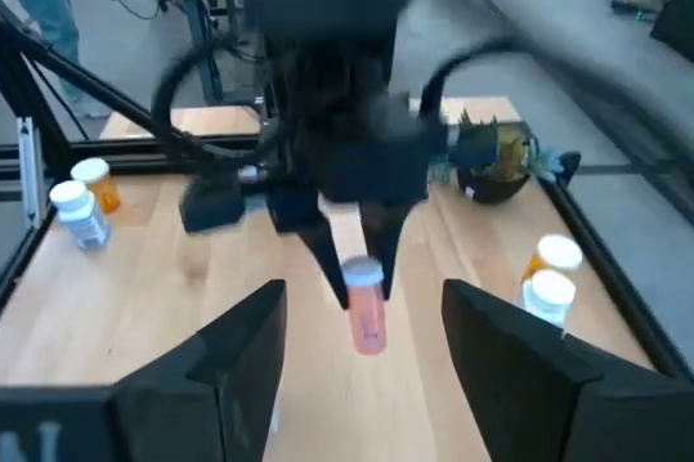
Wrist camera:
- State the distance between the gripper fingertips and the cap at x=559, y=251. Report lengths in cm. Round it.
- My estimate: 42 cm.
- Would you say the orange bottle at x=361, y=268 is less than 6.1 cm from the gripper's fingertips? True or false?
- false
